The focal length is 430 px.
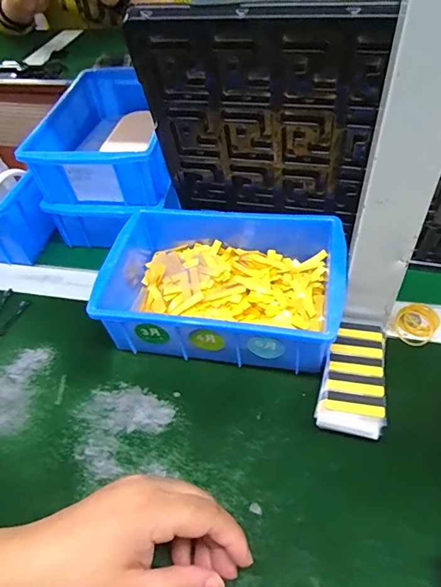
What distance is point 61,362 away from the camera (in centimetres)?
39.2

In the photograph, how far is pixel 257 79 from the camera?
0.301 metres

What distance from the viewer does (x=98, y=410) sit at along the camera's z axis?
1.172ft

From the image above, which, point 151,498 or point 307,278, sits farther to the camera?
point 307,278

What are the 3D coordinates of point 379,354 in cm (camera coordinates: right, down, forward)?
(12.5, 4.8, 34.2)

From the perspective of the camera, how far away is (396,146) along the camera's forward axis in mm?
254

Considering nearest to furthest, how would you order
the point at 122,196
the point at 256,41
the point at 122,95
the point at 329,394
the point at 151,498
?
the point at 151,498, the point at 256,41, the point at 329,394, the point at 122,196, the point at 122,95

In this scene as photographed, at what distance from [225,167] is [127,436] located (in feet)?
0.785

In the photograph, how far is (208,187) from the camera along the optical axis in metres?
0.411

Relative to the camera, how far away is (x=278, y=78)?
0.297 meters

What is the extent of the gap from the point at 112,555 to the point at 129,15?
320mm

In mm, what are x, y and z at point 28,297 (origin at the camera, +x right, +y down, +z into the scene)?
(-198, 4, 449)

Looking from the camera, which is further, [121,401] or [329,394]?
[121,401]

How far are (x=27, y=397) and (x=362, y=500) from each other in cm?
27.6

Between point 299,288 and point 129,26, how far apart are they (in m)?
0.238

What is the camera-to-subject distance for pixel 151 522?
23.0cm

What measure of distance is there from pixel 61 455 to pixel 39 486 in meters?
0.025

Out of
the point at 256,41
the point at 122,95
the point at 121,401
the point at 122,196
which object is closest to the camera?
the point at 256,41

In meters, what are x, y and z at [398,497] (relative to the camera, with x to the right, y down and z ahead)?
(0.119, 0.137, 0.291)

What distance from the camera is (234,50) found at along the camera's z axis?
0.938 ft

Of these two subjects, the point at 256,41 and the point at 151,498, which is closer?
the point at 151,498

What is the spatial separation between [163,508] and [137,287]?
0.243 metres

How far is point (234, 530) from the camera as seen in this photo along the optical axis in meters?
0.248
